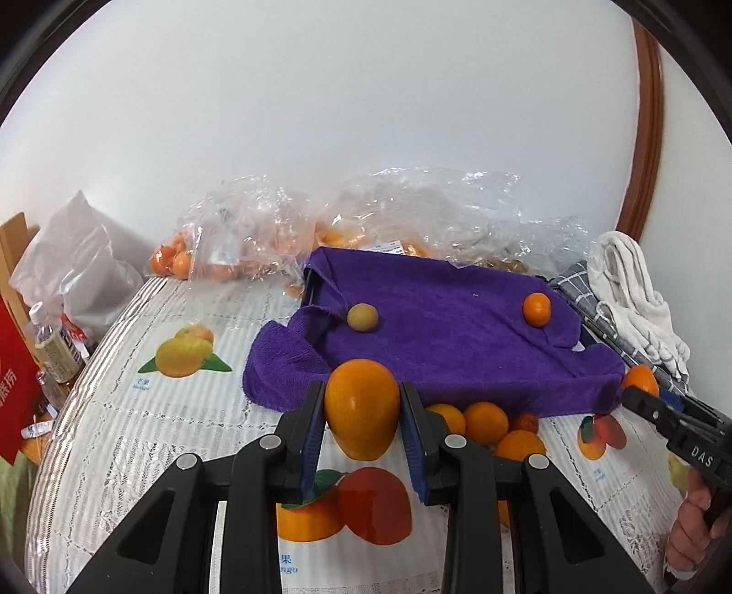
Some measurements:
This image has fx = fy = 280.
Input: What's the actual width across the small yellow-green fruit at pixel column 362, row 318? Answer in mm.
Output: I'd put it at 28 millimetres.
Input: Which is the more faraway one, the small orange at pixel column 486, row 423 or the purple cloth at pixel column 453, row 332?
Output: The more distant is the purple cloth.
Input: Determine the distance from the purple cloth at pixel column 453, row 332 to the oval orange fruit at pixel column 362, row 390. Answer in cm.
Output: Just about 20.0 centimetres.
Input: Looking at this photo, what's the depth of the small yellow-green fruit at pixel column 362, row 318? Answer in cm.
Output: Roughly 24.8 centimetres.
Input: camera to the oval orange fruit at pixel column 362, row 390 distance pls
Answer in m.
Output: Somewhere near 0.099 metres.
